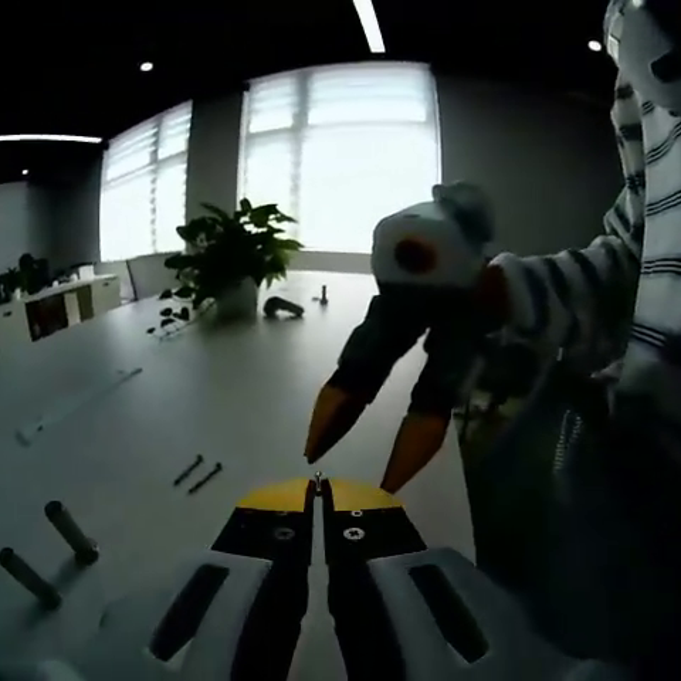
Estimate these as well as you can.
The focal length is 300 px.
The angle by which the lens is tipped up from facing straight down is 71°.
